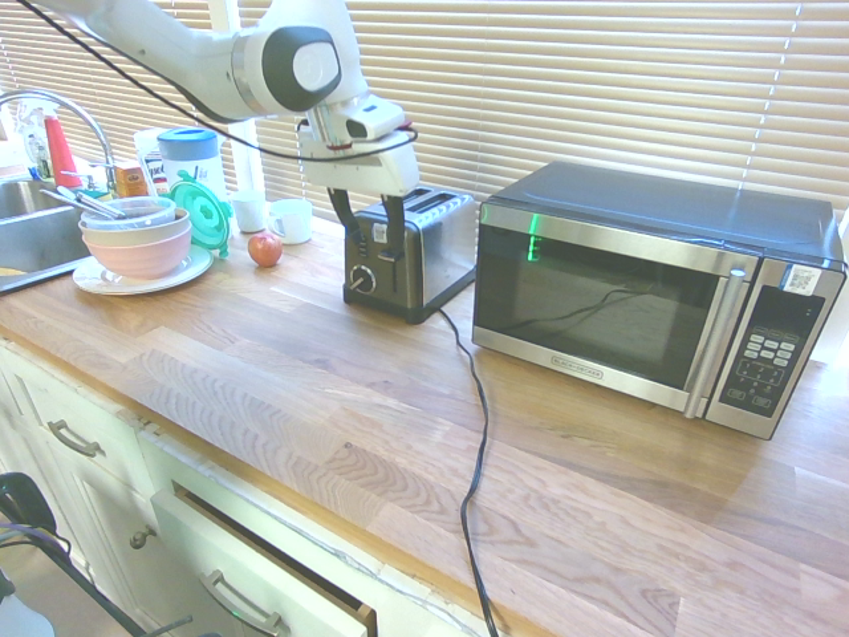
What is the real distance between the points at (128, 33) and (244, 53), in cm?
10.7
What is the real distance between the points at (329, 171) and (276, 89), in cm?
20.0
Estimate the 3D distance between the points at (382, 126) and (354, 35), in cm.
11.4
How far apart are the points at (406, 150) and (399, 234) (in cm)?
13.0
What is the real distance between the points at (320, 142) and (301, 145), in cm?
4.4
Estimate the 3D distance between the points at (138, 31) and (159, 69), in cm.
4.5
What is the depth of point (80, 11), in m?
0.419
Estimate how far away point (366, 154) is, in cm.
68.6
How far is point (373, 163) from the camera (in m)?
0.685
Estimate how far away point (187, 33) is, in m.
0.579
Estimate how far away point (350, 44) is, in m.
0.627
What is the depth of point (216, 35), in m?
0.591
